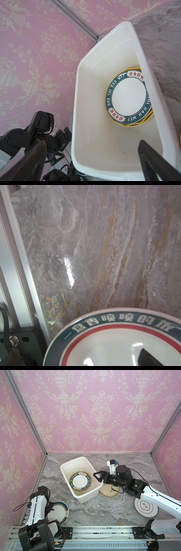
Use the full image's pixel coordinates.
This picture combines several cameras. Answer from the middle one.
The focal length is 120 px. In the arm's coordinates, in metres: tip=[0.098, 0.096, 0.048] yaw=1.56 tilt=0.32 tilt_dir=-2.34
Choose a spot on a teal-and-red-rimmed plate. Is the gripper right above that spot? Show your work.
Teal-and-red-rimmed plate: at (122, 359)
Where the gripper would land: (84, 333)
Gap right in the picture ~ 0.038 m
Gap up in the picture ~ -0.025 m
Picture right, in the arm's axes = (cos(yaw), sin(yaw)) = (cos(1.56), sin(1.56)) = (0.011, 1.000)
Picture up, in the arm's axes = (-sin(yaw), cos(yaw)) = (-1.000, 0.011)
Move = gap right * picture right + gap up * picture up = 0.038 * (0.011, 1.000) + (-0.025) * (-1.000, 0.011) = (0.025, 0.038) m
Goal = tip + move = (0.098, 0.096) + (0.025, 0.038) = (0.123, 0.134) m
Distance to move = sqrt(0.025**2 + 0.038**2) = 0.045 m
Lined up (within 0.02 m)? 0.045 >= 0.02, so no
